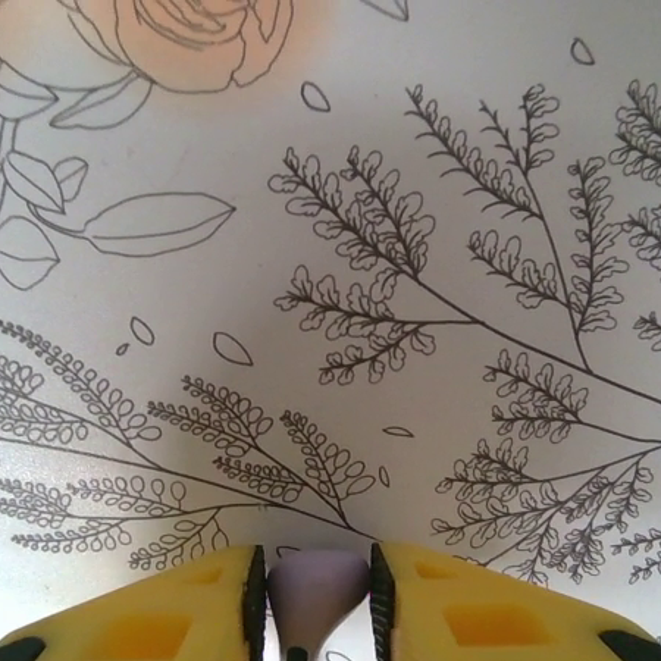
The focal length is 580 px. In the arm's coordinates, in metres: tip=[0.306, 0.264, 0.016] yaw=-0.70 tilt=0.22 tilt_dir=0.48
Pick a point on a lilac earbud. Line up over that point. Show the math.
Lilac earbud: pixel (316, 586)
Where the gripper would land: (320, 570)
Offset right in the image ≈ 0.000 m
Offset up in the image ≈ -0.001 m
Image right, in the arm's axes = (cos(yaw), sin(yaw)) = (cos(-0.70), sin(-0.70)) = (0.765, -0.644)
Image up, in the arm's axes = (-sin(yaw), cos(yaw)) = (0.644, 0.765)
Move = offset right * image right + offset up * image up = 0.000 * (0.765, -0.644) + (-0.001) * (0.644, 0.765) = (-0.001, -0.001) m
Target = tip + move = (0.306, 0.264) + (-0.001, -0.001) = (0.305, 0.263) m
Distance to move = sqrt((-0.001)^2 + (-0.001)^2) = 0.001 m
Already lined up (within 0.02 m)? 0.001 < 0.02, so yes
